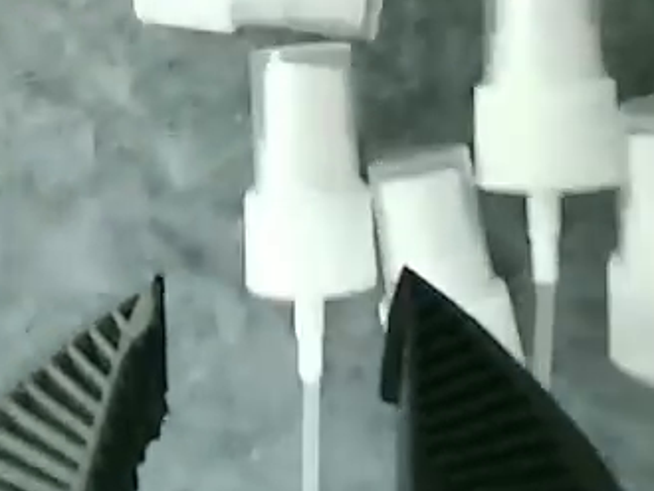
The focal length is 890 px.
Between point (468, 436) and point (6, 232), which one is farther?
point (6, 232)

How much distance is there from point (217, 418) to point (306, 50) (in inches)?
2.94

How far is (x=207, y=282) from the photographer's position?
173 millimetres

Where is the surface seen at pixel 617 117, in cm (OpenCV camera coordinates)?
(4.6, -2.0, 14.6)

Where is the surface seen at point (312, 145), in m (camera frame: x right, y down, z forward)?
(-0.003, -0.017, 0.151)

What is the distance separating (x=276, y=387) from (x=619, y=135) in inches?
3.08

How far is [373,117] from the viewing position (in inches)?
6.45

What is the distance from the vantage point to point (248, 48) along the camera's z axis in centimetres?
16.3

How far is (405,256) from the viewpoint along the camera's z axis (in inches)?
5.93

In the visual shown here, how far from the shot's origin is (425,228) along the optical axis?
14.9 cm

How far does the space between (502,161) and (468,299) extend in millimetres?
23

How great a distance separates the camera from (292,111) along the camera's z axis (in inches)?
5.99

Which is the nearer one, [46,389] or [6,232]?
[46,389]

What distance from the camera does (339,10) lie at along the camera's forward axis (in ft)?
0.495

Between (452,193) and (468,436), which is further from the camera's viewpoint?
(452,193)

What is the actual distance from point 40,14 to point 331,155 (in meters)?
0.064

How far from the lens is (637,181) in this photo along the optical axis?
0.145 metres

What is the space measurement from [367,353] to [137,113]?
0.063 meters

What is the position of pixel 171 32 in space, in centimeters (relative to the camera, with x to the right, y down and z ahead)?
(-2.9, -4.0, 16.4)

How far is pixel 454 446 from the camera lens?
3.84 inches

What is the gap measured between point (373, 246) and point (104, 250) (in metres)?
0.055
